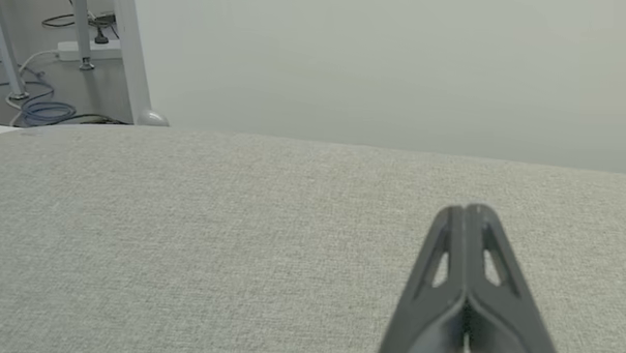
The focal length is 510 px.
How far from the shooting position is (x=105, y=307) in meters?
0.30

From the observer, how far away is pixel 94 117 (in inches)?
54.49

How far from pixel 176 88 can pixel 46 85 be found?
96.7 cm

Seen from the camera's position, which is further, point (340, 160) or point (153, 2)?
point (153, 2)

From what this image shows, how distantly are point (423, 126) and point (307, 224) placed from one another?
1.313 ft

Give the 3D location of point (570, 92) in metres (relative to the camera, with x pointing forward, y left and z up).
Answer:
(0.622, -0.342, 0.115)

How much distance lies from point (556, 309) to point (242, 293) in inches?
7.15

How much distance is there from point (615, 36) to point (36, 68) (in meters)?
1.62

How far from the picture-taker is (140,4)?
2.418 ft

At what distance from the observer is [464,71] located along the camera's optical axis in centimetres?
65.2

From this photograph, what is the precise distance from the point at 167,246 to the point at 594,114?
563mm

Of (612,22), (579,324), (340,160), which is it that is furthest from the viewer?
(612,22)

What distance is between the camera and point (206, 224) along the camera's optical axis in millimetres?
361

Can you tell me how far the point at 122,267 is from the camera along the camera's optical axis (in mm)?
326

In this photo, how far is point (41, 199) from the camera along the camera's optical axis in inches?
15.66

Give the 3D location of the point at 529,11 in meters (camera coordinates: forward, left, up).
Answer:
(0.590, -0.266, 0.208)

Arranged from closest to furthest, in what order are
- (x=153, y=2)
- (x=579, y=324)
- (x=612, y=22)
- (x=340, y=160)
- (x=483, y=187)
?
(x=579, y=324) < (x=483, y=187) < (x=340, y=160) < (x=612, y=22) < (x=153, y=2)

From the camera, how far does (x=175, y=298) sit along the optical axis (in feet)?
0.98

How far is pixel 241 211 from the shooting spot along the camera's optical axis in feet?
1.22

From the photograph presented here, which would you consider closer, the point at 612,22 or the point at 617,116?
the point at 612,22

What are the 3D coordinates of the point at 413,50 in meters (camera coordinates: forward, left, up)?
(0.659, -0.131, 0.167)

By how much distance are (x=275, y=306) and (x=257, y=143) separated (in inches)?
8.67

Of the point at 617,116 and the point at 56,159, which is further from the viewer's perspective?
the point at 617,116
